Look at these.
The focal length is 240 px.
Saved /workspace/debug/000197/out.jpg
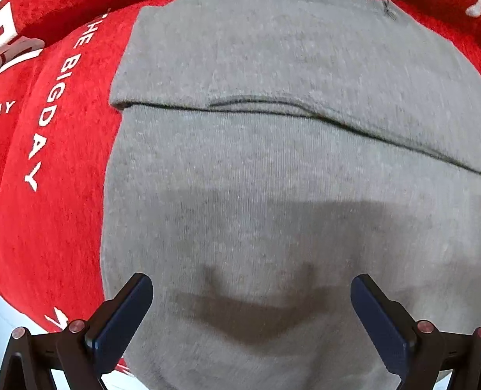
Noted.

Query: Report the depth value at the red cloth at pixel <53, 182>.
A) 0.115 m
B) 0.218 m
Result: B)
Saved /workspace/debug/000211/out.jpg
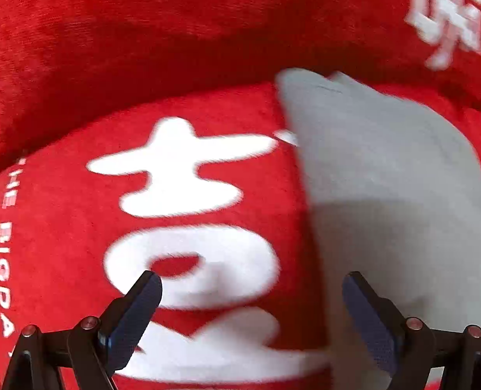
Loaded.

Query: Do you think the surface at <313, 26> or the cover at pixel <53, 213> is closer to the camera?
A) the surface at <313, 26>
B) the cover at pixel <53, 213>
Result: A)
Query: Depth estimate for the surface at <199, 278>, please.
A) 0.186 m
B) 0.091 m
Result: A)
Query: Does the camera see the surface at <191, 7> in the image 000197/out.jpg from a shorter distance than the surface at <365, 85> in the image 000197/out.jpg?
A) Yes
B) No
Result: B)
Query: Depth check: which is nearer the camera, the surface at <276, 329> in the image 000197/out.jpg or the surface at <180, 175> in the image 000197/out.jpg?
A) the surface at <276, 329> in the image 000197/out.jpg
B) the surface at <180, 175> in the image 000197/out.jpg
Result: A)
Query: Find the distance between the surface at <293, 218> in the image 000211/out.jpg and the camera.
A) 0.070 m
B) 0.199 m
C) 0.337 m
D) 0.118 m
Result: B)
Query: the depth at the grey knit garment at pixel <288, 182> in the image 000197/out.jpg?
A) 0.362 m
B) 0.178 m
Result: B)
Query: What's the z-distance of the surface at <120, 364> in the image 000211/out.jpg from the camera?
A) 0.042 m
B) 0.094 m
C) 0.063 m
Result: C)
